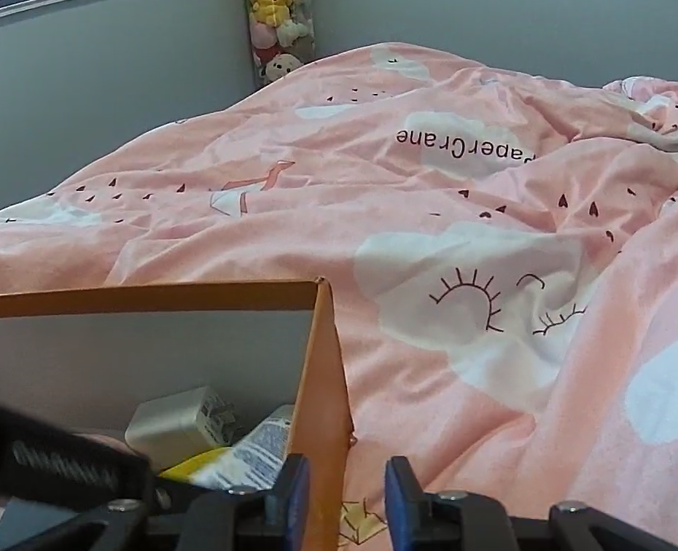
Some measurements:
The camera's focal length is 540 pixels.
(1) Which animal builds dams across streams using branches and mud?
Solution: The beaver
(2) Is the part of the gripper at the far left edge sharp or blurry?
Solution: It is blurry, so the lettering on it is hard to read.
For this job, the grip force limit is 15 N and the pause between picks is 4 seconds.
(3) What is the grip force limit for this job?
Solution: 15 N
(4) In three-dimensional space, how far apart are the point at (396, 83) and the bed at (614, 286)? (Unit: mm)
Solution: 854 mm
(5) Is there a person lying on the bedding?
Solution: No, nobody is visible.
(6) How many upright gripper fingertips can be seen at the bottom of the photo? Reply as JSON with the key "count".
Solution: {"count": 2}
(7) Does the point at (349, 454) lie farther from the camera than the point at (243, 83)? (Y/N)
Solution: N
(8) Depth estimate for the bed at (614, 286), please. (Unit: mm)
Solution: 321 mm
